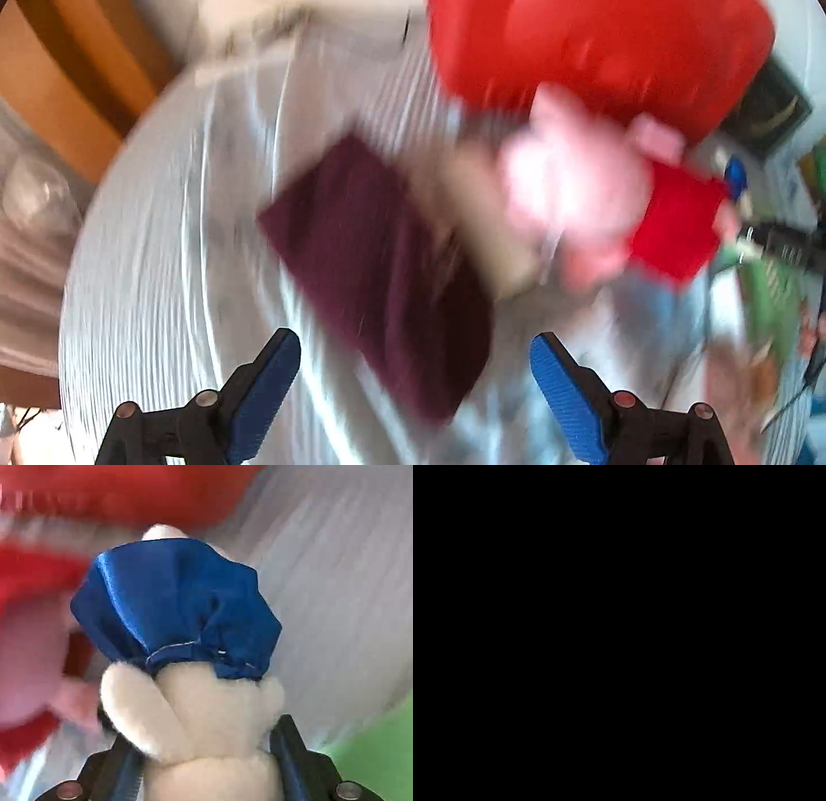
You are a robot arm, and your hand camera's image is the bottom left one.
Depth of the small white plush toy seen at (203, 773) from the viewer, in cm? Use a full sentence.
The depth of the small white plush toy seen at (203, 773) is 7.9 cm.

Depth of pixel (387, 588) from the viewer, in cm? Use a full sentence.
The depth of pixel (387, 588) is 13.8 cm.

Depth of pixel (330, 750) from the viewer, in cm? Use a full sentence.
The depth of pixel (330, 750) is 11.3 cm.

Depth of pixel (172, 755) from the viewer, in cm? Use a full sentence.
The depth of pixel (172, 755) is 8.0 cm.

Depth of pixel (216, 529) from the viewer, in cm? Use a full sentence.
The depth of pixel (216, 529) is 16.6 cm.

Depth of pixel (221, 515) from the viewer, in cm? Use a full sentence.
The depth of pixel (221, 515) is 16.2 cm.

